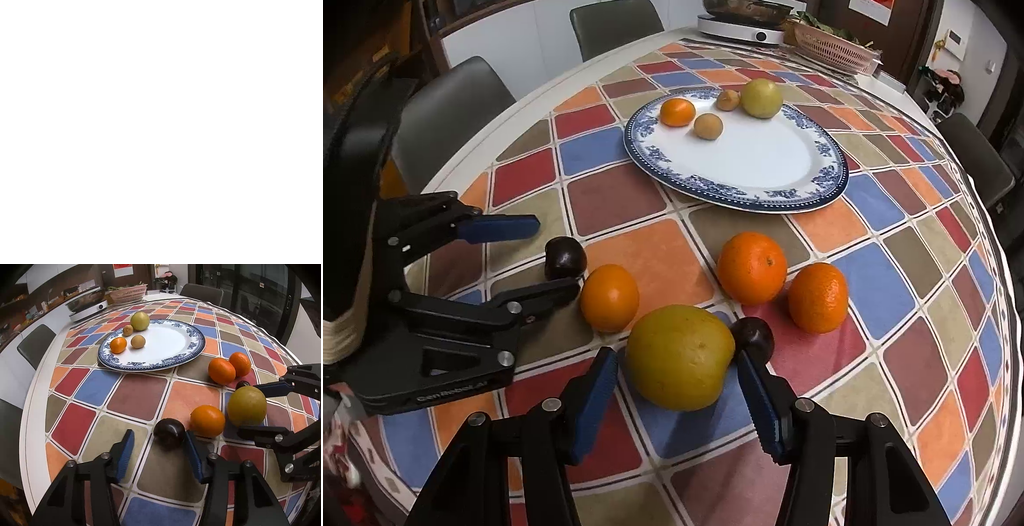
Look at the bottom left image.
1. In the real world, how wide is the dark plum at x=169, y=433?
2.7 centimetres
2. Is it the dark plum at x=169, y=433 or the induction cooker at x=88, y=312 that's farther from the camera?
The induction cooker
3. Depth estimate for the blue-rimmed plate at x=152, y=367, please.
16.7 centimetres
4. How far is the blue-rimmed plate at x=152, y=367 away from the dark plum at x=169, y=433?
9.7 centimetres
